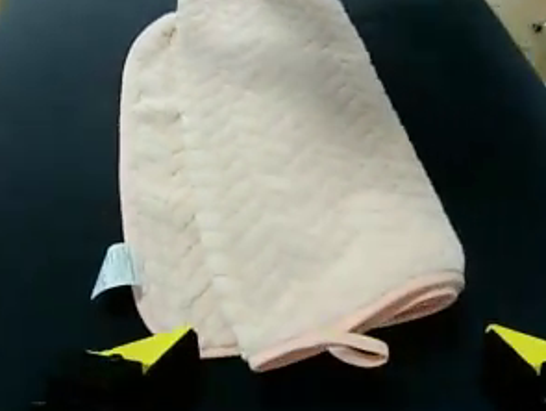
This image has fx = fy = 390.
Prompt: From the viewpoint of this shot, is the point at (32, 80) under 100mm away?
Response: no

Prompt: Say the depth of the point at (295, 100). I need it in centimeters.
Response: 29.1cm

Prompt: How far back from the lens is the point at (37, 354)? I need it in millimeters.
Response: 227mm

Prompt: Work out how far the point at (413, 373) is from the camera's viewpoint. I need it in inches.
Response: 9.5in

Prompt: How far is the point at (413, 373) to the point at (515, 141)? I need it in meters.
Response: 0.253m

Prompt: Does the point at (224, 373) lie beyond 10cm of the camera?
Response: yes

